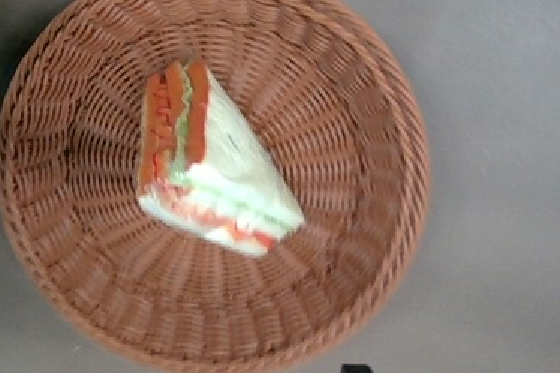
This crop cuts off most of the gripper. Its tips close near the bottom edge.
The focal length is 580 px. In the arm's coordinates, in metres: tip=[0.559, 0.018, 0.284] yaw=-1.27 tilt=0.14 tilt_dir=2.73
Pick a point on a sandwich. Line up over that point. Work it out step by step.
Sandwich: pixel (211, 165)
Where the gripper would land: (220, 199)
Error right in the picture ≈ -0.004 m
Error up in the picture ≈ 0.021 m
Picture right, in the arm's axes = (cos(yaw), sin(yaw)) = (cos(-1.27), sin(-1.27)) = (0.296, -0.955)
Picture up, in the arm's axes = (-sin(yaw), cos(yaw)) = (0.955, 0.296)
Move = error right × picture right + error up × picture up = -0.004 × (0.296, -0.955) + 0.021 × (0.955, 0.296) = (0.019, 0.010) m
Target = tip + move = (0.559, 0.018) + (0.019, 0.010) = (0.578, 0.028) m
Length of the move = √(0.019² + 0.010²) = 0.021 m
Already lined up (within 0.02 m)? 0.021 ≥ 0.02, so no
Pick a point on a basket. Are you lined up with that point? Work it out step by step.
Basket: pixel (363, 119)
Where the gripper would land: (220, 199)
Error right in the picture ≈ 0.091 m
Error up in the picture ≈ 0.030 m
Picture right, in the arm's axes = (cos(yaw), sin(yaw)) = (cos(-1.27), sin(-1.27)) = (0.296, -0.955)
Picture up, in the arm's axes = (-sin(yaw), cos(yaw)) = (0.955, 0.296)
Move = error right × picture right + error up × picture up = 0.091 × (0.296, -0.955) + 0.030 × (0.955, 0.296) = (0.056, -0.078) m
Target = tip + move = (0.559, 0.018) + (0.056, -0.078) = (0.615, -0.060) m
Length of the move = √(0.056² + (-0.078)²) = 0.096 m
Lined up (within 0.02 m)? 0.096 ≥ 0.02, so no
